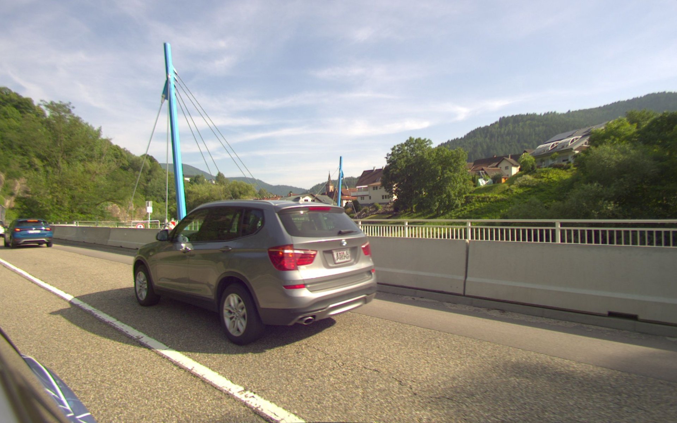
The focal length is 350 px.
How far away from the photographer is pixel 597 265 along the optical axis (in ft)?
15.3

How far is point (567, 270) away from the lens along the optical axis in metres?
4.87

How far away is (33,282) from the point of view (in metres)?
8.59

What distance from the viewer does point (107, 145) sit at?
41.6 m

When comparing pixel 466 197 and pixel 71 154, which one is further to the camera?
pixel 466 197

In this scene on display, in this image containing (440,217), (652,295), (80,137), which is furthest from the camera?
(440,217)

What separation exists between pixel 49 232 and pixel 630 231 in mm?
23388

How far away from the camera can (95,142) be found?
47.1 m

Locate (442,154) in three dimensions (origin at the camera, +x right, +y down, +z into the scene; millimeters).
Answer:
(22671, -11266, 73026)

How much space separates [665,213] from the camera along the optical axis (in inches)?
1520

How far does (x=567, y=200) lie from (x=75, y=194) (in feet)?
181

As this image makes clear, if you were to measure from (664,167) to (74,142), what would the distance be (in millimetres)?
63509

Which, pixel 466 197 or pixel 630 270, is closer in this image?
pixel 630 270

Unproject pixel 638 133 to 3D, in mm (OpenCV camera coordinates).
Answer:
(43118, -10596, 49736)

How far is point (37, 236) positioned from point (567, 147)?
87.8 meters

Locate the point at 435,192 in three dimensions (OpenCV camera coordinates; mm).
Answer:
(20263, -3461, 69934)

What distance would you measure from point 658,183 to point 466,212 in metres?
30.7

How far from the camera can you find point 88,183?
39.9 m

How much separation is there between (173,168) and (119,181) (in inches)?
719

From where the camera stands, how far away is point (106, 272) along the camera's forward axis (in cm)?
1015

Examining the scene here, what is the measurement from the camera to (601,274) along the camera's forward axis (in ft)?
15.2

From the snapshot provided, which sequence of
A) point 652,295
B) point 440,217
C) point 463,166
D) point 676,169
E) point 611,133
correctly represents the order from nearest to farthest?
point 652,295, point 676,169, point 611,133, point 463,166, point 440,217

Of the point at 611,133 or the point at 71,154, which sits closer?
the point at 71,154
